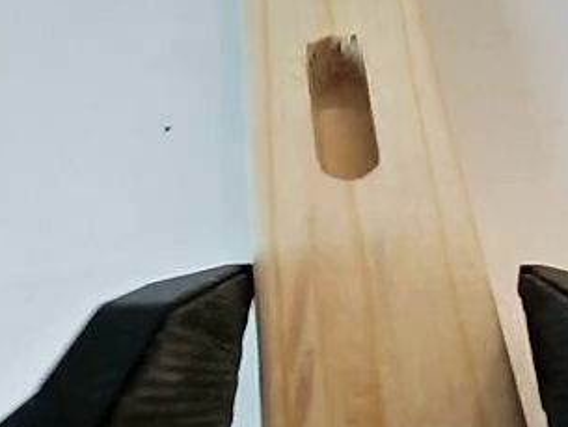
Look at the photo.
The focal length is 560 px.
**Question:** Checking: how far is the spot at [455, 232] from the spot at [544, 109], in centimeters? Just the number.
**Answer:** 4.6

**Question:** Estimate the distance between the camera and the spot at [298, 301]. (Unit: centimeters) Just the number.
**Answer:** 8.9

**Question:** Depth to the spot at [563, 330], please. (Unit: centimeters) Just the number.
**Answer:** 7.3

